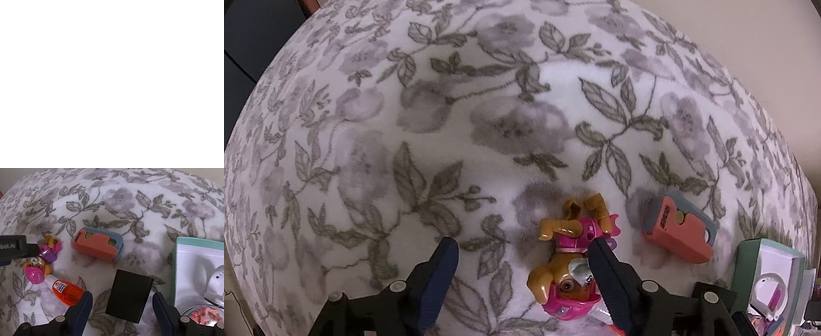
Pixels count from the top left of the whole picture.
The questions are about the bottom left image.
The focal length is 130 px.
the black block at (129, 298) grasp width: 3.9 centimetres
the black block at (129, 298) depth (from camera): 12.9 centimetres
